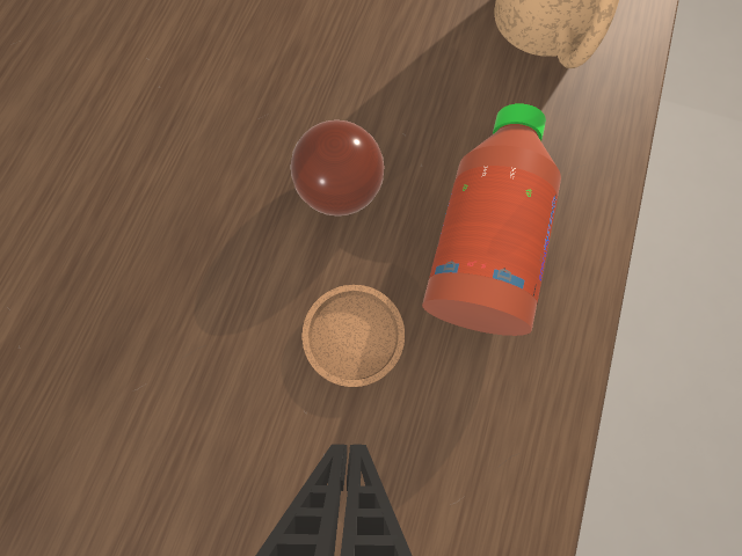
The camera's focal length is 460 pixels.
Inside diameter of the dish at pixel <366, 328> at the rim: 5.3 cm
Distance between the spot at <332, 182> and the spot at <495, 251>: 9.6 cm
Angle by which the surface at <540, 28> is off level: 85 deg
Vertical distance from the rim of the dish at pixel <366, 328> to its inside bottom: 0.8 cm
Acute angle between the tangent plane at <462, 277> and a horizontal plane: 32 deg
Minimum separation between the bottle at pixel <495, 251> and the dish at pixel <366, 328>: 1.5 cm
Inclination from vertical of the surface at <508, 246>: 85 deg
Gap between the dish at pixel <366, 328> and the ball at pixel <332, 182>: 4.3 cm
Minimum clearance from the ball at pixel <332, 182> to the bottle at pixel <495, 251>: 4.2 cm
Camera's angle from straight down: 16 deg
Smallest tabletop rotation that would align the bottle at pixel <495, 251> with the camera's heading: 14 deg
